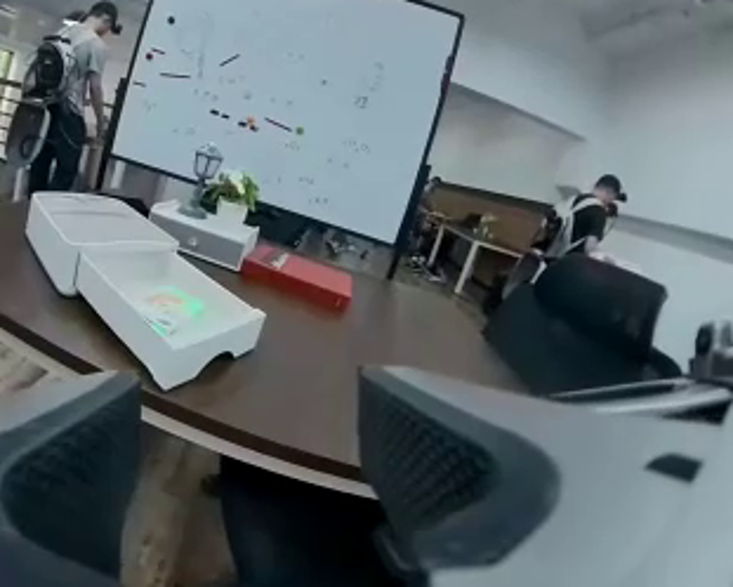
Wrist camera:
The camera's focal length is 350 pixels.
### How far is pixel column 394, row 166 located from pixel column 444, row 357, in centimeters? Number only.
72.5

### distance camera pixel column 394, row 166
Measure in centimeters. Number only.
121.9

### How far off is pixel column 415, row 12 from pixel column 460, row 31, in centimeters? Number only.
17.8

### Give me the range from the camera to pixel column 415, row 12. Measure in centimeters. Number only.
104.2

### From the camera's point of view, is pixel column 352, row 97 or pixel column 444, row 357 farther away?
pixel column 352, row 97

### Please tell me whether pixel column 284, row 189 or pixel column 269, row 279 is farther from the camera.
pixel column 284, row 189

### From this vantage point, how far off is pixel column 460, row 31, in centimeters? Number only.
109.0

